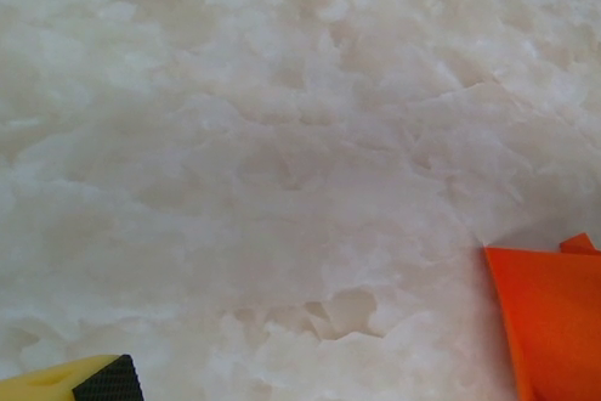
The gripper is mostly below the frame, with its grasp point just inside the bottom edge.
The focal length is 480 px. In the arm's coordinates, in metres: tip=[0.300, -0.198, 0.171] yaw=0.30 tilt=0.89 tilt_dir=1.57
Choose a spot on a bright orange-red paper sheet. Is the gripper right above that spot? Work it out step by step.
Bright orange-red paper sheet: pixel (572, 325)
Going straight down, the gripper lands at: (260, 393)
Gap right in the image ~ 0.163 m
Gap up in the image ~ 0.035 m
Image right, in the arm's axes = (cos(yaw), sin(yaw)) = (cos(0.30), sin(0.30)) = (0.955, 0.296)
Image up, in the arm's axes = (-sin(yaw), cos(yaw)) = (-0.296, 0.955)
Move = gap right * image right + gap up * image up = 0.163 * (0.955, 0.296) + 0.035 * (-0.296, 0.955) = (0.145, 0.082) m
Target = tip + move = (0.300, -0.198) + (0.145, 0.082) = (0.445, -0.116) m
Distance to move = sqrt(0.145**2 + 0.082**2) = 0.167 m
Lined up (within 0.02 m)? 0.167 >= 0.02, so no
